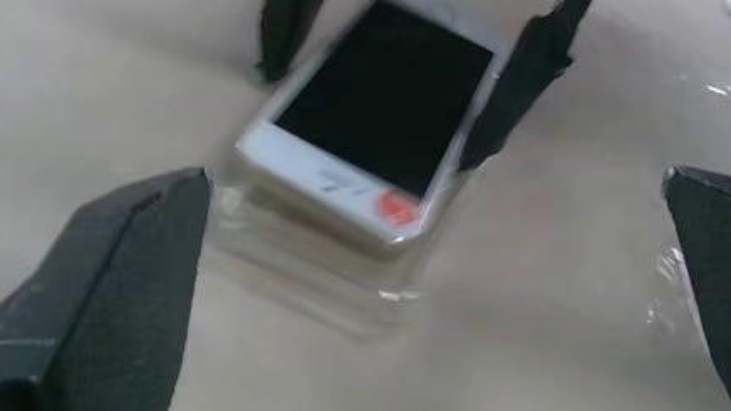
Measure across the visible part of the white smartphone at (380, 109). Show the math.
Actual size ≈ 5.7 cm
Edges: (305, 64), (458, 156)
Apparent size = √((458 − 305)² + (156 − 64)²) = 179 px
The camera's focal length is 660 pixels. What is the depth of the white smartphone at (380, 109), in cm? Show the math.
Distance from the camera = focal length × actual size ÷ apparent size = 660 × 5.7 ÷ 179 = 21.0 cm
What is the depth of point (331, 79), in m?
0.21
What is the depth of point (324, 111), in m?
0.20
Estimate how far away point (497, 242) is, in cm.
19.7
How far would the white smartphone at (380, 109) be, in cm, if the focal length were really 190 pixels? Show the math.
Distance from the camera = focal length × actual size ÷ apparent size = 190 × 5.7 ÷ 179 = 6.1 cm
